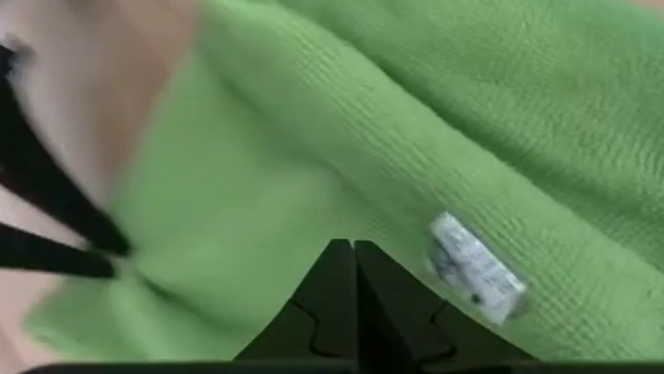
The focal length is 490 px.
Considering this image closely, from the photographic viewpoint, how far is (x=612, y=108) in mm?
126

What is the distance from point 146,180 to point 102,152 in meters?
0.024

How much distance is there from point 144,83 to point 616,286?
15.8 centimetres

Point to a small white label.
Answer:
(476, 268)

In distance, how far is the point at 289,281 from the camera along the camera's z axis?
0.515ft

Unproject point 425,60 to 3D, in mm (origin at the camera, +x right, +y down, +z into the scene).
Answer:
(27, -36, 139)

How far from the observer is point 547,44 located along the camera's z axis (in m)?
0.130

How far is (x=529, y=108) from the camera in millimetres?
132

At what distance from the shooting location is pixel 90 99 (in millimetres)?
179

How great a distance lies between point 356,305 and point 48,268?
0.126 meters

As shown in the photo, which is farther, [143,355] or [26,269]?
[143,355]

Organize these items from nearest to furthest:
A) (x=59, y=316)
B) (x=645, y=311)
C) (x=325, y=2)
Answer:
(x=645, y=311) < (x=325, y=2) < (x=59, y=316)

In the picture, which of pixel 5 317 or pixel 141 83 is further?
pixel 5 317

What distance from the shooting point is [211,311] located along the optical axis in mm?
167

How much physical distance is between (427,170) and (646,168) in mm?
55

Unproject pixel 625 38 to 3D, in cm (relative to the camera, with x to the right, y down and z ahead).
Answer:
(7.4, -3.7, 12.3)

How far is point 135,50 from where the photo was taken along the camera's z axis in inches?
6.74

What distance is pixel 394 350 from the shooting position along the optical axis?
0.072 metres
